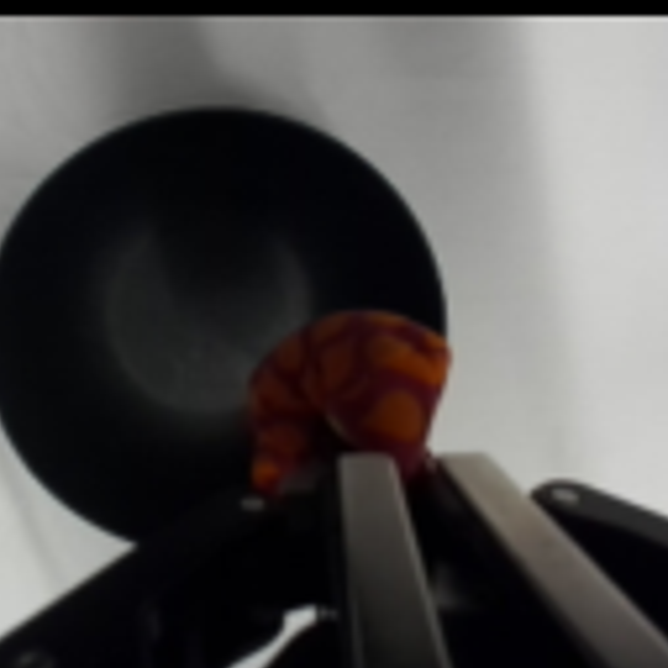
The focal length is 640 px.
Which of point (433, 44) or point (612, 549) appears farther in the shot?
point (433, 44)

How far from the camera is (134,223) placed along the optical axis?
0.898 feet

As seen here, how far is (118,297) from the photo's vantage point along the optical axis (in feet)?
0.929

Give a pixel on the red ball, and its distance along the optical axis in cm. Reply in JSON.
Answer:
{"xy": [349, 397], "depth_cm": 13.8}

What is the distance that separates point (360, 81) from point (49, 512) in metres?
0.255

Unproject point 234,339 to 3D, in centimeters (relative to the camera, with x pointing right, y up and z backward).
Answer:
(-4.8, -0.3, -30.1)

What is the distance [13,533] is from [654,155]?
0.367 metres

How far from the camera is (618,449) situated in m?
0.369

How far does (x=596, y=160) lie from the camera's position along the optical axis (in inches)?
12.93

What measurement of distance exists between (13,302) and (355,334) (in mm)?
151

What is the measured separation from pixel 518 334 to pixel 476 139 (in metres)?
0.099

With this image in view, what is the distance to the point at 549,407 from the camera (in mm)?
354

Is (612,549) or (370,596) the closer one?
(370,596)

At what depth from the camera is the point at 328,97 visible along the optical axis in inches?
11.46

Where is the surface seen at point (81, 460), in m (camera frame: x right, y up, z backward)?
(-0.107, -0.054, -0.256)

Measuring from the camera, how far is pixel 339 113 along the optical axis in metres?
0.294

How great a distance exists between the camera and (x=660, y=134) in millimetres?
333

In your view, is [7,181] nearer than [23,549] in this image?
Yes
